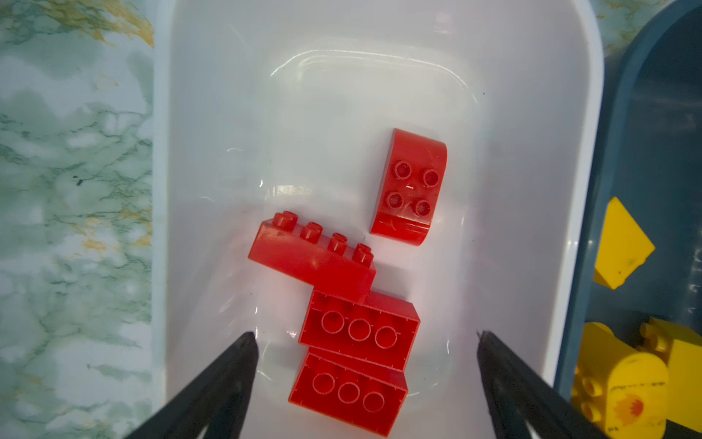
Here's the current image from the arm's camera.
Query: Tell me how wide the red lego brick near (415,163) is. Measure in centimeters.
Result: Approximately 3.3 cm.
Query: Estimate the true distance between the red lego brick near (415,163) and the white tub near (289,84). Measure in centimeters.
Result: Approximately 8.7 cm.
